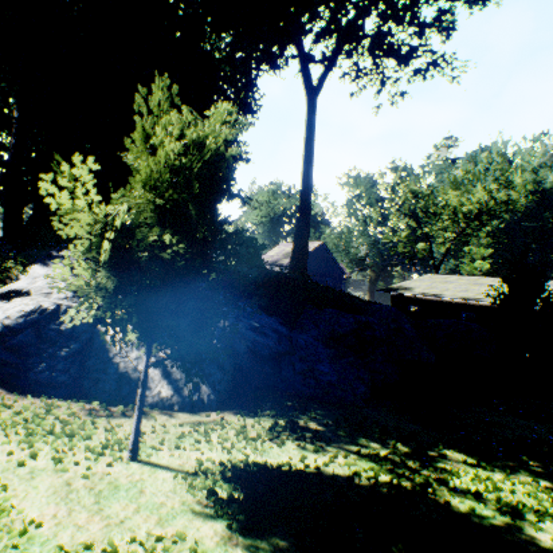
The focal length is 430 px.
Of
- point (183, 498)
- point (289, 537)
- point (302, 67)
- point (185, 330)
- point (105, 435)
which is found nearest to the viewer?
point (289, 537)

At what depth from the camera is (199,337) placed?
221 inches

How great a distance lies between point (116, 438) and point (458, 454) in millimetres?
6177

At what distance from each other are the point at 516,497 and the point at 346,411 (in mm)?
3867

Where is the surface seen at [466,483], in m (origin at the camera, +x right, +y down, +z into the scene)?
(2.85, 3.17, 6.91)

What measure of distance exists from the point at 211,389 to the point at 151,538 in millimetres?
4621

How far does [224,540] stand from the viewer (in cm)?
430

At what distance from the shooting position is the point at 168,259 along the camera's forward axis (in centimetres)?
563

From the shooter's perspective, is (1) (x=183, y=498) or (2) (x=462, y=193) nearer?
(1) (x=183, y=498)

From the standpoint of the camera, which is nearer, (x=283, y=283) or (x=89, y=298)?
(x=89, y=298)

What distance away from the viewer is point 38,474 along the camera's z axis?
4866mm

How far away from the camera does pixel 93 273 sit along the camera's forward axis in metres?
5.03

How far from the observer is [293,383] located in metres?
10.9

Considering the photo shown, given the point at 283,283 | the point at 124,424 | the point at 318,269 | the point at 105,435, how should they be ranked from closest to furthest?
the point at 105,435
the point at 124,424
the point at 283,283
the point at 318,269

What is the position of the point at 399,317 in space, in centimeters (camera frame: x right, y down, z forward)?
(463, 159, 1727)

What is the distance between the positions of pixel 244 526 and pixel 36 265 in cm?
786

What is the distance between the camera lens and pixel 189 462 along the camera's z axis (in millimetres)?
5953

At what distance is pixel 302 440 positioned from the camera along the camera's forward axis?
7.57 meters

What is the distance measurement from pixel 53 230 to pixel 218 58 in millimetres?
22003

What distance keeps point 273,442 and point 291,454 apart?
1.64ft

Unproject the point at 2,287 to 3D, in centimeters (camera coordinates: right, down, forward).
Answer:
(-642, 27, 934)

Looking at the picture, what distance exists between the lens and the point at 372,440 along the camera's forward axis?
8.28 metres

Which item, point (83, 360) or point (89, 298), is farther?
point (83, 360)
